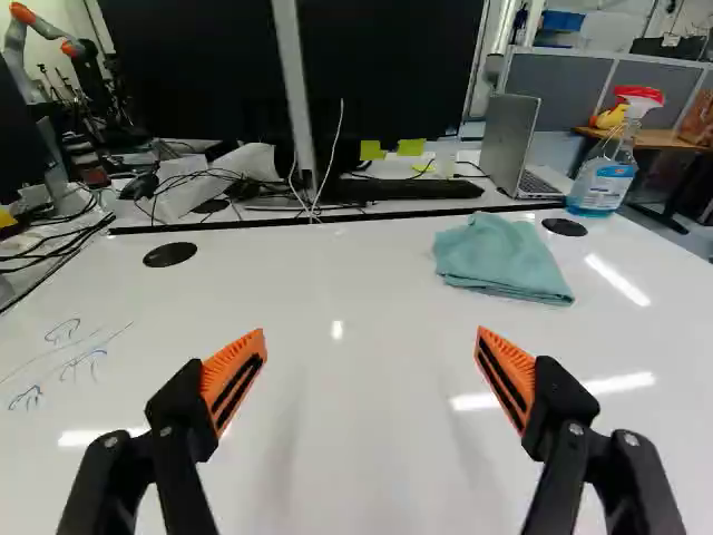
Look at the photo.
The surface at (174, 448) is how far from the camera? Its depth is about 3.9 inches.
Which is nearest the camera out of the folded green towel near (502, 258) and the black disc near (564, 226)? That's the folded green towel.
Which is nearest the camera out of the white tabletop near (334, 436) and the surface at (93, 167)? The white tabletop near (334, 436) is closer.
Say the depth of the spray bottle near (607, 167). Roughly 22.7 inches from the viewpoint.
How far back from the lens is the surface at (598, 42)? Around 156.5 inches.
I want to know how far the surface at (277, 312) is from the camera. 15.0 inches.
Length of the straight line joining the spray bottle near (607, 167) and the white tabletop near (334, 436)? I'd say 29.9 inches.
